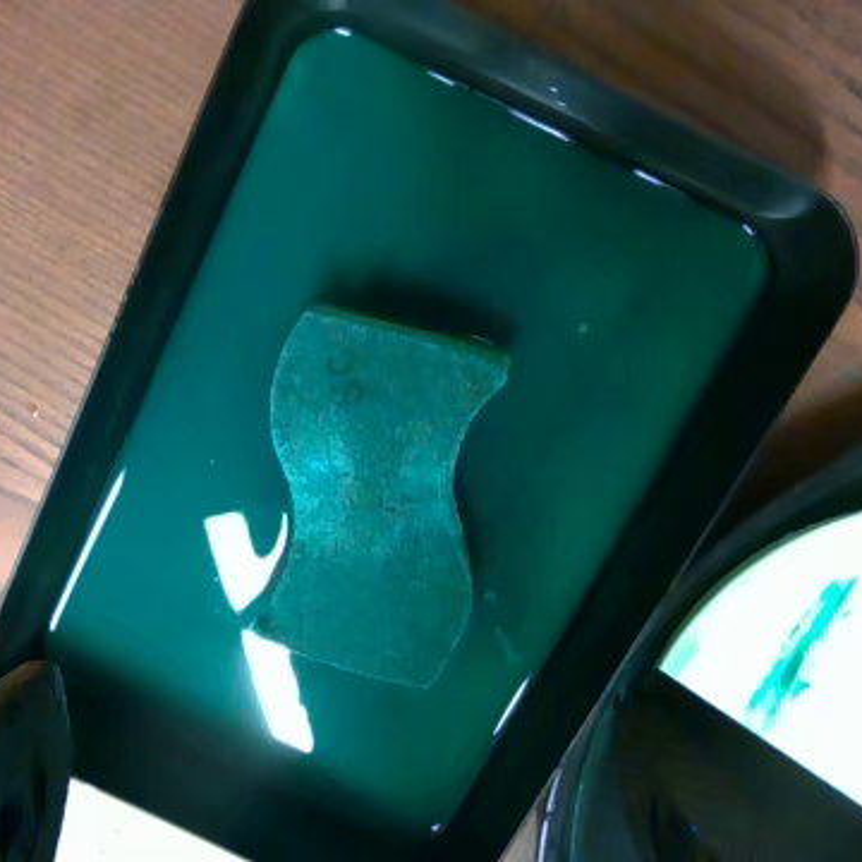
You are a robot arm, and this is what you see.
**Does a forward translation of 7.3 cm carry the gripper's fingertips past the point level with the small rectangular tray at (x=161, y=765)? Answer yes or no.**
No.

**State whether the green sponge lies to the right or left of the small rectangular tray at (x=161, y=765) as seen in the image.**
Right.

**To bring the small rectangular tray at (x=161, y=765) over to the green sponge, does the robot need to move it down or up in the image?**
Up.

